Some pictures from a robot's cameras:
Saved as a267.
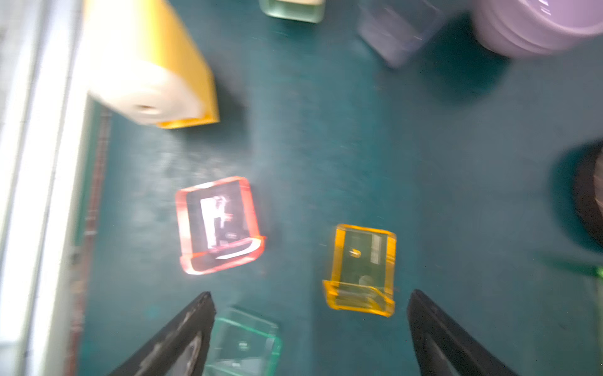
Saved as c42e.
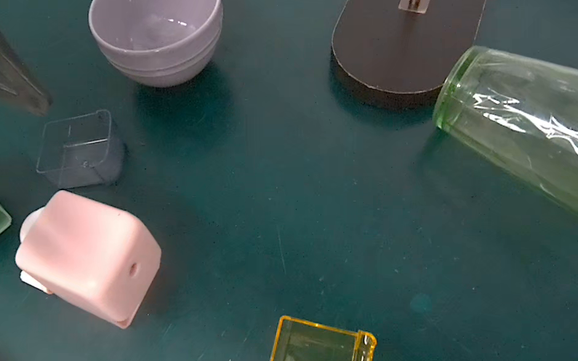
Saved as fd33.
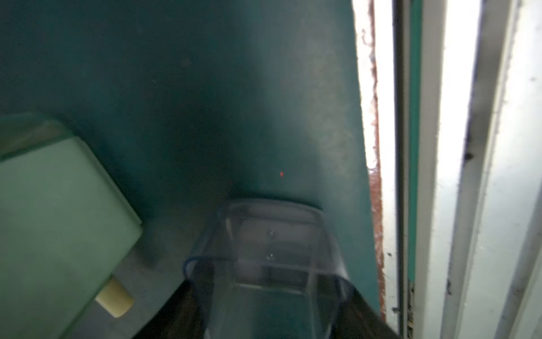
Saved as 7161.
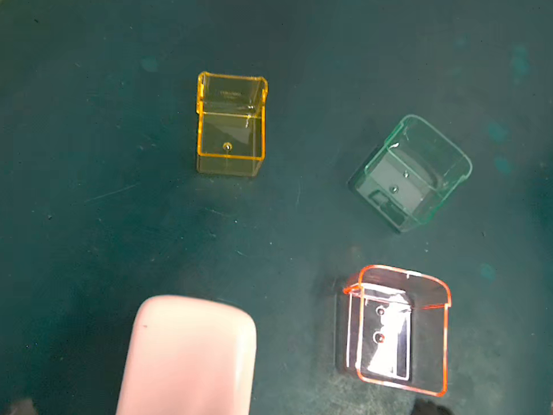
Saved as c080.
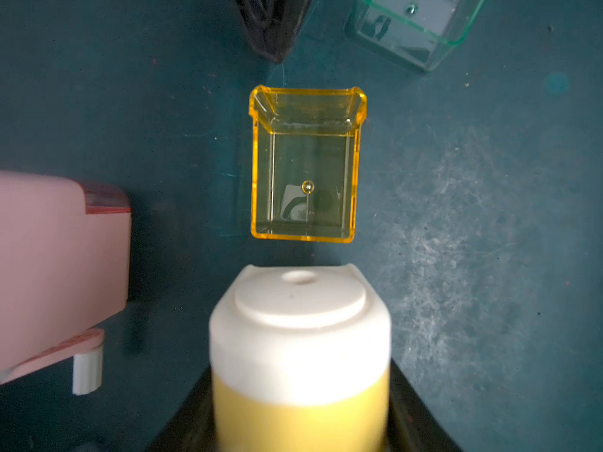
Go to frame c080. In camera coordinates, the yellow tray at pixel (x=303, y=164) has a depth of 5 inches.
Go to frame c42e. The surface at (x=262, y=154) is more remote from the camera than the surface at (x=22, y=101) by 7 inches.
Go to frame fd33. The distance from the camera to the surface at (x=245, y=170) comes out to 3 inches.
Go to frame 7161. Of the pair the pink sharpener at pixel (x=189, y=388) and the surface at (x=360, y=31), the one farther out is the surface at (x=360, y=31).
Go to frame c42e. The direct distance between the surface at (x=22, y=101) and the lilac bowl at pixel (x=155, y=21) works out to 10 inches.
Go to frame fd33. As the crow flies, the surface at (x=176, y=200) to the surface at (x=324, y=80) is 3 inches.
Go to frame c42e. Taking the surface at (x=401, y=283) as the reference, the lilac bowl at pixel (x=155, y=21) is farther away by 4 inches.
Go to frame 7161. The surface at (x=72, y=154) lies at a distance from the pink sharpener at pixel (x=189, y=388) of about 7 inches.
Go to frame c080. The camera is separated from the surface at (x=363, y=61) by 5 inches.
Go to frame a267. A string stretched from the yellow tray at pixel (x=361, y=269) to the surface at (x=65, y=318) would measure 10 inches.
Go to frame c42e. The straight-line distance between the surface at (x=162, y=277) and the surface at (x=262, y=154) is 5 inches.
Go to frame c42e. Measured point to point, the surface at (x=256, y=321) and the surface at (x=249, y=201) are 4 inches apart.
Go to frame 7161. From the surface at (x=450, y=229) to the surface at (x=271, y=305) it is 6 inches.
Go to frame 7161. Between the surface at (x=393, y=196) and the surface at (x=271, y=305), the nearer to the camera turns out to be the surface at (x=271, y=305).
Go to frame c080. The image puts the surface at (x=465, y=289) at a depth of 5 inches.
